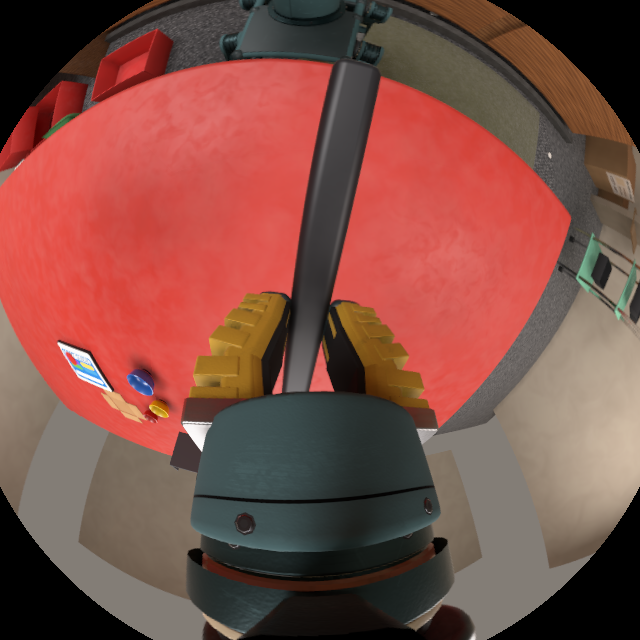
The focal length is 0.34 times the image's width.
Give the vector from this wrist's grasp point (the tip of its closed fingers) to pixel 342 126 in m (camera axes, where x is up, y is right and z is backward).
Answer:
(0.084, 0.016, 0.055)

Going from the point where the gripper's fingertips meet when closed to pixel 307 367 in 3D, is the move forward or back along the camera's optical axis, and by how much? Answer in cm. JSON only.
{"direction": "forward", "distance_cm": 2.4}

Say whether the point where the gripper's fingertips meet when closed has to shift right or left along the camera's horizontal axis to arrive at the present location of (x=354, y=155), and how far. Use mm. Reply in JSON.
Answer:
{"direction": "right", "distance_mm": 21}

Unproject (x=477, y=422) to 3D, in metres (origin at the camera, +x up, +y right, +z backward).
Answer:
(-1.718, 2.640, -2.689)

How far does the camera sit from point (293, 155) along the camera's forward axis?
204mm

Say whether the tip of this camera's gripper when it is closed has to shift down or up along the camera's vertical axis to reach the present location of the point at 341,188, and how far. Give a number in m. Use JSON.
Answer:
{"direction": "up", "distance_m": 0.061}

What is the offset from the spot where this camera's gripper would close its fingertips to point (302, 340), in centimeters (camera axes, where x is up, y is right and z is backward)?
(-0.6, -0.3, -0.9)

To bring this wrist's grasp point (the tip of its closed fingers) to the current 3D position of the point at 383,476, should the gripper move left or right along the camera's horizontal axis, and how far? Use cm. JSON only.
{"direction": "right", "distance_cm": 1.8}

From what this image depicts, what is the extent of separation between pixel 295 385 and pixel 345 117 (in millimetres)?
161

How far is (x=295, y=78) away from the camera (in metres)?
0.140

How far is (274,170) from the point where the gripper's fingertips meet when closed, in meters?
0.214

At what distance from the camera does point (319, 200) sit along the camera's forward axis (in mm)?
82

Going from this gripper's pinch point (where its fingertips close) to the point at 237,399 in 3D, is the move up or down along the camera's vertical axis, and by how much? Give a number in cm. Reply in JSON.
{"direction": "down", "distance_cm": 1.6}

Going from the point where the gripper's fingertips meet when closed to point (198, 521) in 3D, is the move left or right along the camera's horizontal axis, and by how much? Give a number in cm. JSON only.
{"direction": "left", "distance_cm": 1.8}

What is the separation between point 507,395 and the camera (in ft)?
7.494

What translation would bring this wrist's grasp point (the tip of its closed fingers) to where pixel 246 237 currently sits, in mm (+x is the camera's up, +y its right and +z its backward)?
(115, -90, -143)

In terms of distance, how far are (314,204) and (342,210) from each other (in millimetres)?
12

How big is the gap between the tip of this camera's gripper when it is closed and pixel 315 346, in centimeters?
1.7

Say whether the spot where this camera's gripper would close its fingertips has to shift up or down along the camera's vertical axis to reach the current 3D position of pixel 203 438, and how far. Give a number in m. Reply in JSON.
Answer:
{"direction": "down", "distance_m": 0.029}

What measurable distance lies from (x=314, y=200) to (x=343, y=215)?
14 millimetres
